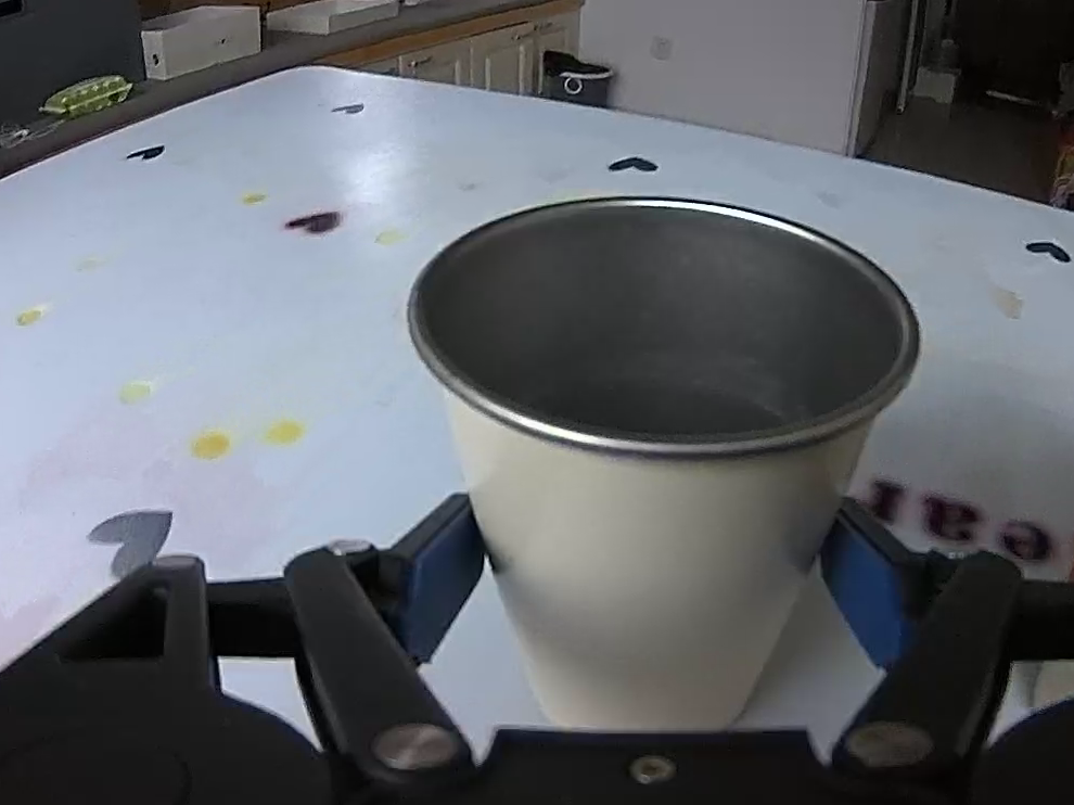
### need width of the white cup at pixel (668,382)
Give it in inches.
2.5

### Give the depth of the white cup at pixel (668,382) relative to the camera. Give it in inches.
5.9

